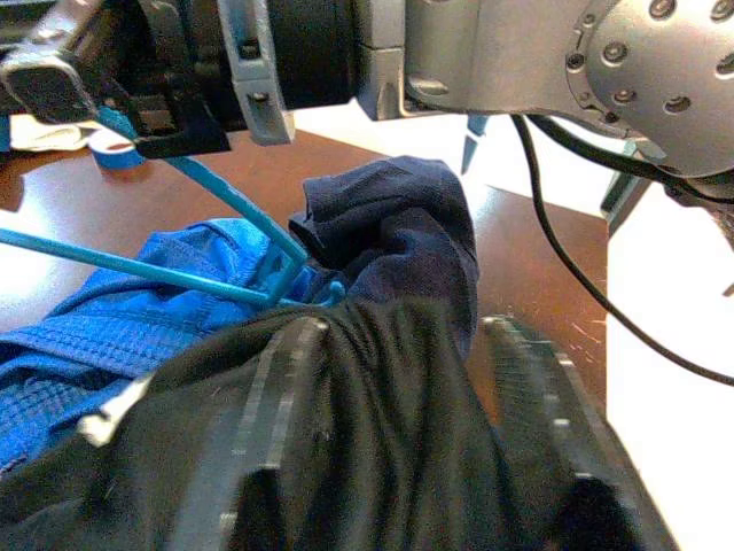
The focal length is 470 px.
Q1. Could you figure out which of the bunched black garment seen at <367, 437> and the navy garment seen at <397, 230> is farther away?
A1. Looks like the navy garment.

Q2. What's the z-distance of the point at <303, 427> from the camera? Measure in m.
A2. The point at <303, 427> sits about 0.077 m away.

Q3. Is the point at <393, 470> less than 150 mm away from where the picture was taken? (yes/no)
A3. yes

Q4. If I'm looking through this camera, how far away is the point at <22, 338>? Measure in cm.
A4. 20.4 cm or so.

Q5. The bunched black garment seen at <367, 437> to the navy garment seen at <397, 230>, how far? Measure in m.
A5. Straight line: 0.191 m.

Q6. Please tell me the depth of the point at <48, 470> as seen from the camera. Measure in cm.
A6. It's about 13.6 cm away.

